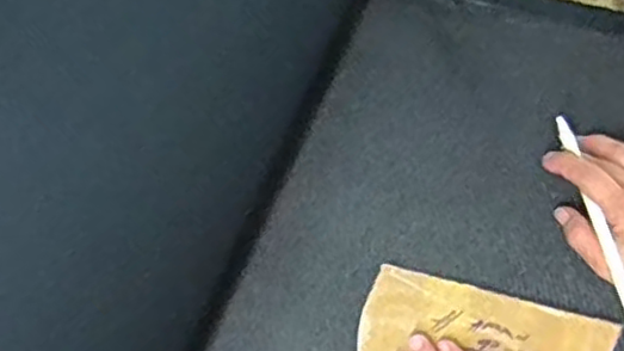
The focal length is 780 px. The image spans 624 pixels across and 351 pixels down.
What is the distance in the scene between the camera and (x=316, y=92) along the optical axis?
583mm

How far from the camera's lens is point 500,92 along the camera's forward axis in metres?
0.581

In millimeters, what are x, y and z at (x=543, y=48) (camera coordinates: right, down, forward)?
(179, -98, 593)

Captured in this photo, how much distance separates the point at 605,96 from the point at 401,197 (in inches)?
6.88

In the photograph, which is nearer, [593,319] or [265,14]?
[593,319]

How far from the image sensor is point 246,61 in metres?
0.548

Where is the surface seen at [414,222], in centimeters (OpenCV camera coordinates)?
(7.3, 3.3, 54.6)

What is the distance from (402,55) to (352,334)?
22.0 cm

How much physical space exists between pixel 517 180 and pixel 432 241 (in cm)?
7.8

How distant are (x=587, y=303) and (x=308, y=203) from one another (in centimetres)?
20.4

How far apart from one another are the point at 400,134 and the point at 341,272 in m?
0.115

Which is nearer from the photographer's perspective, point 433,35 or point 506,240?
point 506,240

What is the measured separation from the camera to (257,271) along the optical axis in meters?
0.535

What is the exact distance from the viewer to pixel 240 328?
52.0cm

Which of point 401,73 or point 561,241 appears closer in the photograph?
point 561,241

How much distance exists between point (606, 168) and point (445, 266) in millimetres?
128

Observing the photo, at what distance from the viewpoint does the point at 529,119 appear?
22.55 inches

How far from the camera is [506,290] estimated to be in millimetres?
517

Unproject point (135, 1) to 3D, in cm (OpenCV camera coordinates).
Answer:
(-11.2, -11.0, 51.4)

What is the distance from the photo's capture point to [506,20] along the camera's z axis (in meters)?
0.608

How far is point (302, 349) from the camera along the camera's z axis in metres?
0.509
